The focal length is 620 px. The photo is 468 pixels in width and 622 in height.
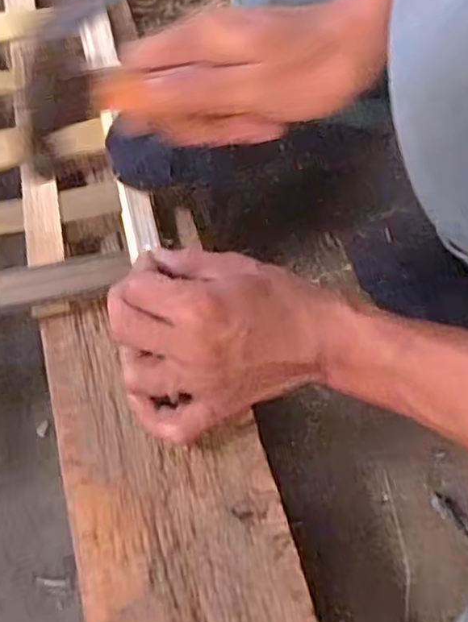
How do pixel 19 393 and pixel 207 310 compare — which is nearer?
pixel 207 310

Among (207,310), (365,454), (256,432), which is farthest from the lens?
(365,454)

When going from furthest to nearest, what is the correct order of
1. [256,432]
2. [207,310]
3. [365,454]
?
[365,454] > [256,432] > [207,310]

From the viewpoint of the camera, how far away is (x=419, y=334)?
33.4 centimetres

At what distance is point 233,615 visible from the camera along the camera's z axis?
0.358 meters

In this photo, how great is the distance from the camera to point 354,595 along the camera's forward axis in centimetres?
41.2

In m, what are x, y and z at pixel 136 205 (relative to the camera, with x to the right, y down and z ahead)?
(-0.064, -0.070, 0.397)

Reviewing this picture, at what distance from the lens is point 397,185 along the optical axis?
46.9cm

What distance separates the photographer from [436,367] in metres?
0.328

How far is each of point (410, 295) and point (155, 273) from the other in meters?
0.207

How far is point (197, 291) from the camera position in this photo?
1.113 ft

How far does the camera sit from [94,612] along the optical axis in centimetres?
35.0

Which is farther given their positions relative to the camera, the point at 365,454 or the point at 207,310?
the point at 365,454

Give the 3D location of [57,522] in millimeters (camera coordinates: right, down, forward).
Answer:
(-105, 117, 403)

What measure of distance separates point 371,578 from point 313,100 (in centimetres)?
28.4

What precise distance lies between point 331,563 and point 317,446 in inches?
2.51

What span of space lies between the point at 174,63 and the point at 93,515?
0.785 ft

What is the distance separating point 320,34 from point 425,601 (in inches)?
12.72

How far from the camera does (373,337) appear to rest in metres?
0.337

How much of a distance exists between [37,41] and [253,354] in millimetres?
287

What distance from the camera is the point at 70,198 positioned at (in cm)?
39.6

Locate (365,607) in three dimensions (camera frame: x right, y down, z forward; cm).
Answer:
(7.1, 15.7, 41.0)
